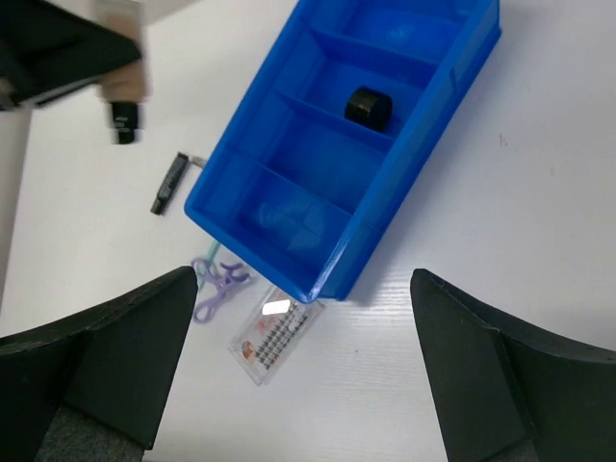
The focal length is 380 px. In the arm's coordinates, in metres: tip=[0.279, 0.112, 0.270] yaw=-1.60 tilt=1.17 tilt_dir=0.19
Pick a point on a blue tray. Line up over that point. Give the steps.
Blue tray: pixel (313, 192)
Where the gripper would land: (431, 304)
Offset right in the picture ≈ -0.126 m
Offset up in the picture ≈ 0.133 m
Picture right, in the arm's axes = (cos(yaw), sin(yaw)) = (cos(-1.60), sin(-1.60)) = (-0.029, -1.000)
Picture up, in the arm's axes = (-sin(yaw), cos(yaw)) = (1.000, -0.029)
Move = offset right × picture right + offset up × picture up = -0.126 × (-0.029, -1.000) + 0.133 × (1.000, -0.029) = (0.137, 0.122) m
Goal = tip + move = (0.279, 0.112) + (0.137, 0.122) = (0.416, 0.234) m
Distance to move = √(0.137² + 0.122²) = 0.183 m
Lined up to begin with (within 0.02 m)? 0.183 ≥ 0.02, so no
